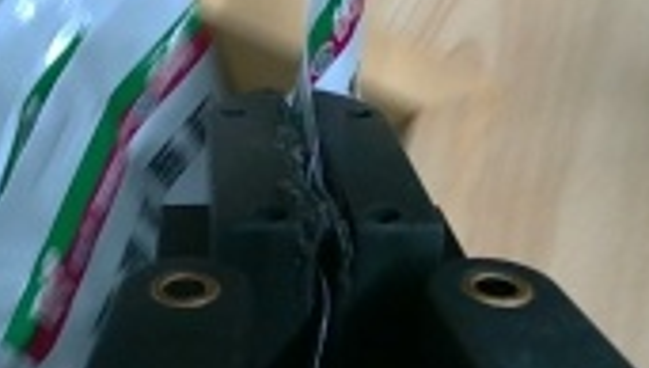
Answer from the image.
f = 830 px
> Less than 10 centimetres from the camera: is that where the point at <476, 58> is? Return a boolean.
False
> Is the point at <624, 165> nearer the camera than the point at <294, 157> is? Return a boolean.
False
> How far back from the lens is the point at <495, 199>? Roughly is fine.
Roughly 22 centimetres.
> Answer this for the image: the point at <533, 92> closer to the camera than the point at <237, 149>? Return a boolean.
False
